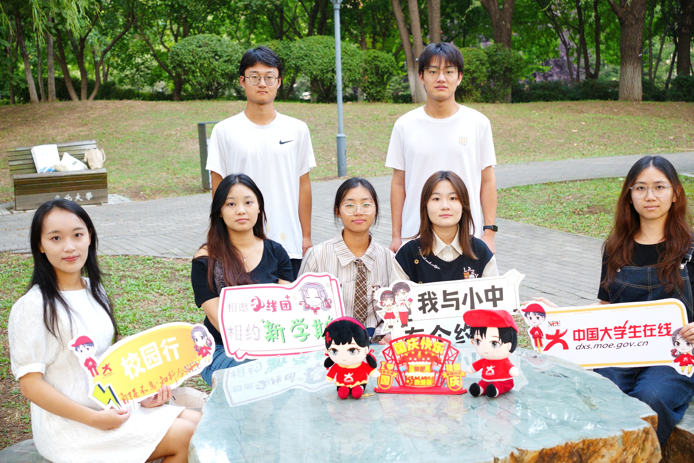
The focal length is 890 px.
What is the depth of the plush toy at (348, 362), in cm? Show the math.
Opposite edges: (349, 316), (354, 398)
Physical size ≈ 25.2 cm
Size in the image = √((354 - 349)² + (398 - 316)²) = 82 px
Depth = focal length × physical size / size in the image = 890 × 25.2 / 82 = 273.5 cm
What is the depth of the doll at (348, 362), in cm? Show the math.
Opposite edges: (336, 318), (358, 398)
Physical size ≈ 25.5 cm
Size in the image = √((358 - 336)² + (398 - 318)²) = 83 px
Depth = focal length × physical size / size in the image = 890 × 25.5 / 83 = 273.4 cm
